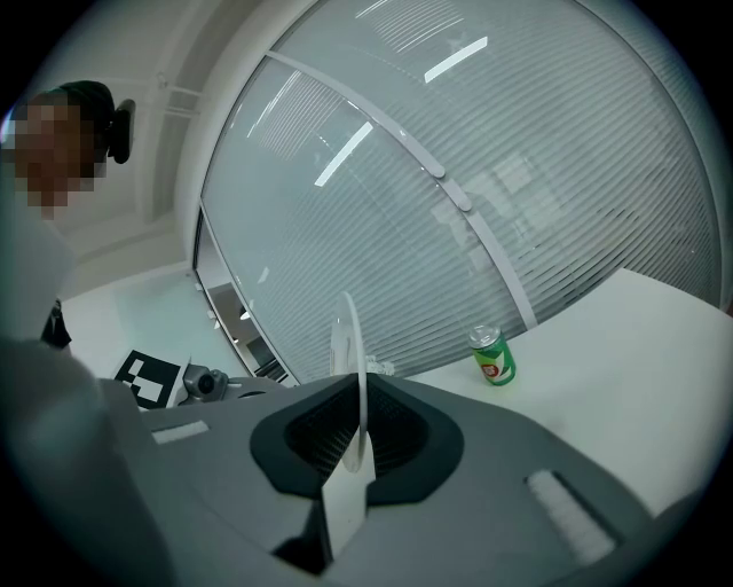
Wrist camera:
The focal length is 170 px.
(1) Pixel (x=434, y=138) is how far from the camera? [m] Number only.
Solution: 0.317
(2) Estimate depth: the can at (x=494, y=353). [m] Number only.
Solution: 0.237
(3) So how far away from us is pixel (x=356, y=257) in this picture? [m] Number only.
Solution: 0.520
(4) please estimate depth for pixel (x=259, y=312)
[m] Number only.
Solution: 0.880
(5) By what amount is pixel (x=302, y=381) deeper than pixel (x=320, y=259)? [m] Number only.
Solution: 0.302
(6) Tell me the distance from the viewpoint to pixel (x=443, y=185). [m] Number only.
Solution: 0.340
